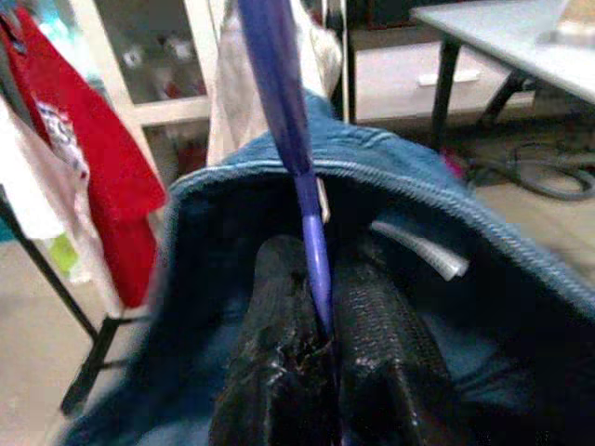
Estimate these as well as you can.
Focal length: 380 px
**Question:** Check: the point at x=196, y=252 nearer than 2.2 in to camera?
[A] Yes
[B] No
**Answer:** [B]

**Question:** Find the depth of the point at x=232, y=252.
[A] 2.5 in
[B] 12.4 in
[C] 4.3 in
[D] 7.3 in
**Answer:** [C]

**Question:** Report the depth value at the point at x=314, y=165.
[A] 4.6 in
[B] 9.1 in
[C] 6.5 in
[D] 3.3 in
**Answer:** [D]

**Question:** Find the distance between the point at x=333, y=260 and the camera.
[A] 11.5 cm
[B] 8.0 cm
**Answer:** [B]

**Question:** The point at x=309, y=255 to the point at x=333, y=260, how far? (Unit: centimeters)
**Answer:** 0.6 cm

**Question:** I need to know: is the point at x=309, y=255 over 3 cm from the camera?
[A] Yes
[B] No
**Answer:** [A]

